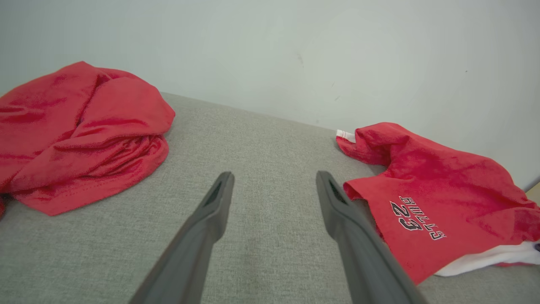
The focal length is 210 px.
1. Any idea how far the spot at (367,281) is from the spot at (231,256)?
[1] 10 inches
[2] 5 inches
[2]
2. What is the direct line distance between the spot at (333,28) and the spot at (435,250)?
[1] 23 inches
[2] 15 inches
[1]
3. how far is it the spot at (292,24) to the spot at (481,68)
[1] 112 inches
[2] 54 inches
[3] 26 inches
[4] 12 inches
[3]
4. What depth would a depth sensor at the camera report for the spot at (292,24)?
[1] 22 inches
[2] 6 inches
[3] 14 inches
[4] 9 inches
[1]
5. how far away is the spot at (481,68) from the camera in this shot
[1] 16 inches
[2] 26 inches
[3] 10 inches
[2]
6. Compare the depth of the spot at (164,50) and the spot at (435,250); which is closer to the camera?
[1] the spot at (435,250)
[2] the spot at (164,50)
[1]
